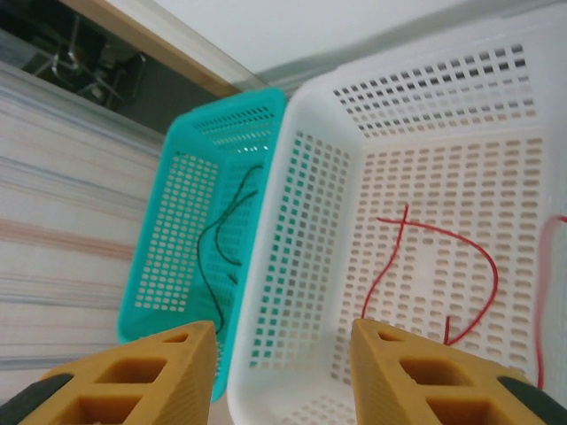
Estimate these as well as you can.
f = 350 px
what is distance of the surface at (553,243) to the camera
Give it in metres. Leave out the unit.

0.266

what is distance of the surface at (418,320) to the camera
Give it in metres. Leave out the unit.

0.325

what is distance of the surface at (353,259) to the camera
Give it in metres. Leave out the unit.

0.388

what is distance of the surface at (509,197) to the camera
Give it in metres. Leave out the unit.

0.300

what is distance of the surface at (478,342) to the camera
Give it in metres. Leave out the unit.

0.287

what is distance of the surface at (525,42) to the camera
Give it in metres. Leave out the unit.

0.242

